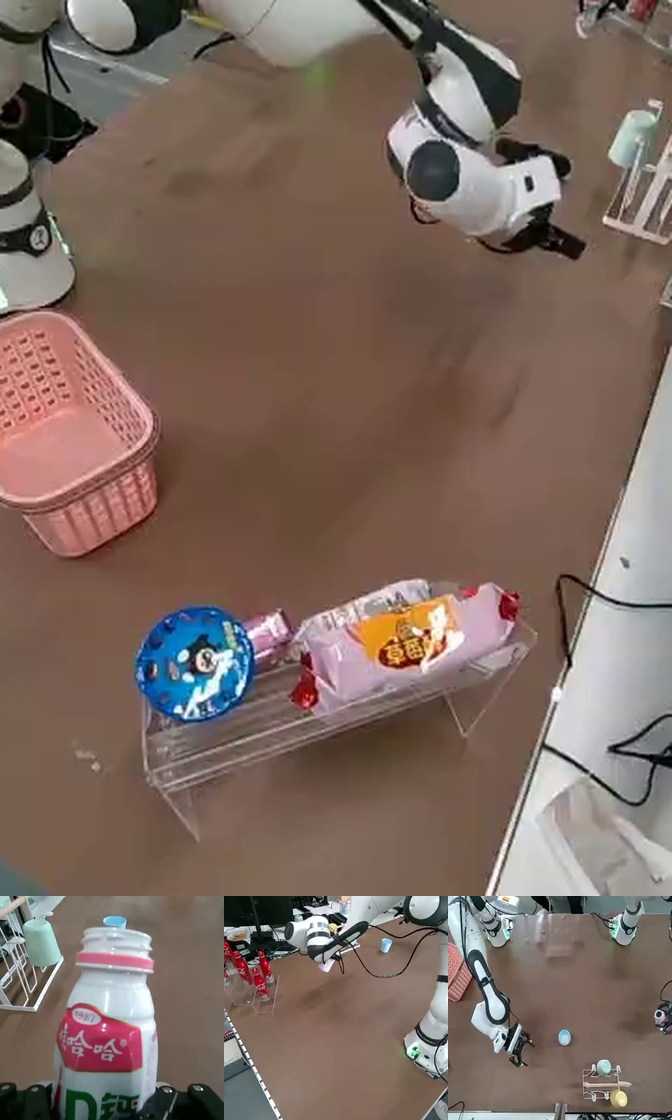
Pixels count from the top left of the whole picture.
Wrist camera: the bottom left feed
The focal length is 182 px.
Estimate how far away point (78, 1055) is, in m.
0.08
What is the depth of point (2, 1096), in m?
0.10
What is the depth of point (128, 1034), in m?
0.08
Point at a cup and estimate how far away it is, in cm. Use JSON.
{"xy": [115, 922], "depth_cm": 61.9}
